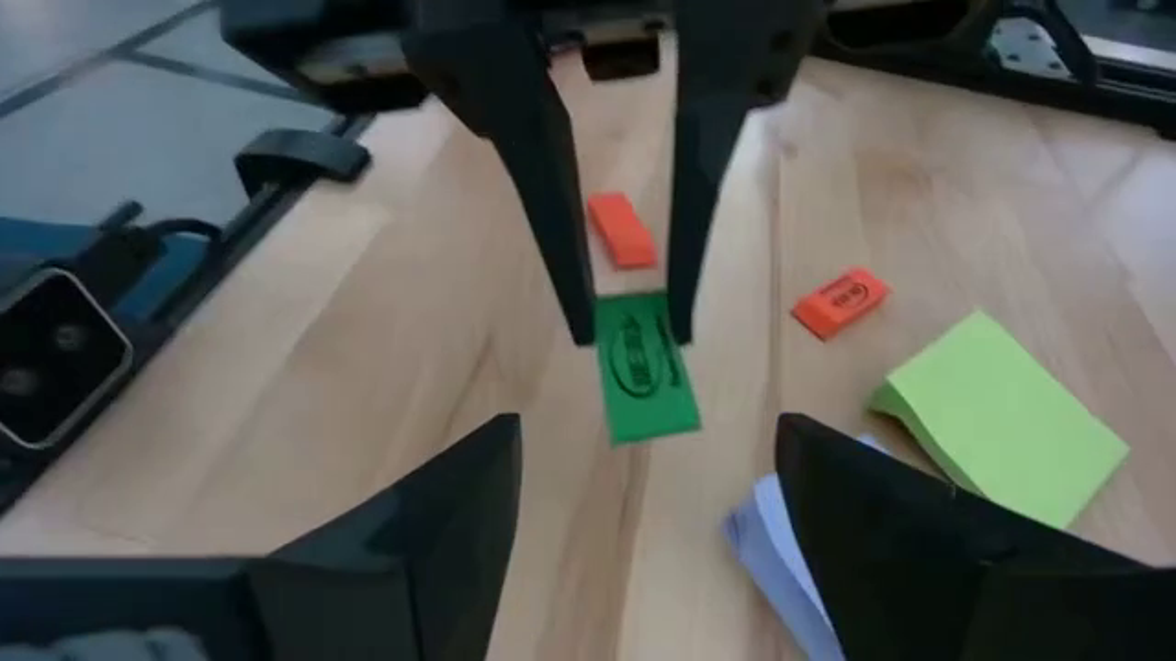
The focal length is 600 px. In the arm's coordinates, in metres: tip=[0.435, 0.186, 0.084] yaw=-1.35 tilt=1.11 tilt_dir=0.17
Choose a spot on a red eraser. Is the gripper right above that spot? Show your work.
Red eraser: at (618, 226)
Where the gripper would land: (599, 607)
Gap right in the image: about 0.010 m
Gap up in the image: about 0.171 m
Image right, in the arm's axes = (cos(yaw), sin(yaw)) = (cos(-1.35), sin(-1.35)) = (0.219, -0.976)
Image up, in the arm's axes = (-sin(yaw), cos(yaw)) = (0.976, 0.219)
Move = gap right * image right + gap up * image up = 0.010 * (0.219, -0.976) + 0.171 * (0.976, 0.219) = (0.169, 0.028) m
Target = tip + move = (0.435, 0.186) + (0.169, 0.028) = (0.604, 0.214) m
Distance to move = sqrt(0.169^2 + 0.028^2) = 0.171 m
Lined up (within 0.02 m)? 0.171 >= 0.02, so no
